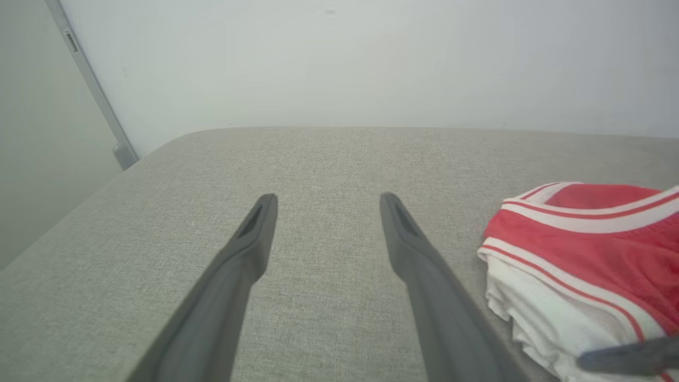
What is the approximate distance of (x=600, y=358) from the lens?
4.81 inches

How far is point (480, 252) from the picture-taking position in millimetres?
184

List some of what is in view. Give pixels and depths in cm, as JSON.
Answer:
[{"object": "pale wall", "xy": [340, 64], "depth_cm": 53.7}, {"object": "garment", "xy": [584, 239], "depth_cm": 18.0}]

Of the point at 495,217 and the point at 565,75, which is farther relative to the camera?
the point at 565,75

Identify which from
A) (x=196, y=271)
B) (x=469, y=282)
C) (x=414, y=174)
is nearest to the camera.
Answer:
(x=469, y=282)

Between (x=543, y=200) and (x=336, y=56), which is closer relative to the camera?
(x=543, y=200)

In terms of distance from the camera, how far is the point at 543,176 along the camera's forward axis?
276mm

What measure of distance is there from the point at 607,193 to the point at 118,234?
430 millimetres

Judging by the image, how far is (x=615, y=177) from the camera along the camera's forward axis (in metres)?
0.270

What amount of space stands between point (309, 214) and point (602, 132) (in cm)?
67.8

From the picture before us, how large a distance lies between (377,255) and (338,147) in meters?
0.194

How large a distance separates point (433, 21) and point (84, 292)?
23.92 inches

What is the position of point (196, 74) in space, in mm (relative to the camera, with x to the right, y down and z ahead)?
(-326, -252, 596)

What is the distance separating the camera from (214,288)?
0.066 metres

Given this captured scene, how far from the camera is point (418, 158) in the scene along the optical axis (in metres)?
0.323

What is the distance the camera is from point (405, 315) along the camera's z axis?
0.170m

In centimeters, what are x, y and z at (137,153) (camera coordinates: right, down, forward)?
(-60.3, -9.1, 77.1)

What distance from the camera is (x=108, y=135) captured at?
68.7 centimetres
